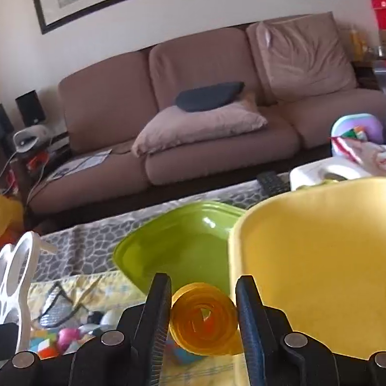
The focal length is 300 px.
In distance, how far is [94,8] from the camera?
5.322 feet

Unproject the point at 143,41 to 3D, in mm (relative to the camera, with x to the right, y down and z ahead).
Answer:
(-312, -949, 1698)

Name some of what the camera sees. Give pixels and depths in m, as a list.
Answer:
- yellow tub [380,270]: 0.293 m
- yellow roll [205,325]: 0.111 m
- brown sofa [190,70]: 1.611 m

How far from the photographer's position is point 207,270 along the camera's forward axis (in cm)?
46.5

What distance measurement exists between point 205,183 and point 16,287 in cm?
105.7

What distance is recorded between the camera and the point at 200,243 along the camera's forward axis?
0.535 metres

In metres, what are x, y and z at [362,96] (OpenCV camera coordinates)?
(0.812, -0.474, 1.232)

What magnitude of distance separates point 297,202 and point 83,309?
343mm

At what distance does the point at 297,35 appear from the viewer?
4.724ft

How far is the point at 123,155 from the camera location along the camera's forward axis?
4.303 feet

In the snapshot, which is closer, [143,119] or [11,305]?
[11,305]

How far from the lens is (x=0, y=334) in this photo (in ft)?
0.368

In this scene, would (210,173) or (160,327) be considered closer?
(160,327)

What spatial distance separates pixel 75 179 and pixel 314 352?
51.18 inches

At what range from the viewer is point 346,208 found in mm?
292

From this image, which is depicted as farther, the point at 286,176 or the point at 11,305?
the point at 286,176

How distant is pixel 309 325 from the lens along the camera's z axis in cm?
28.2

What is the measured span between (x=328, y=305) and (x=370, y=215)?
11.1cm
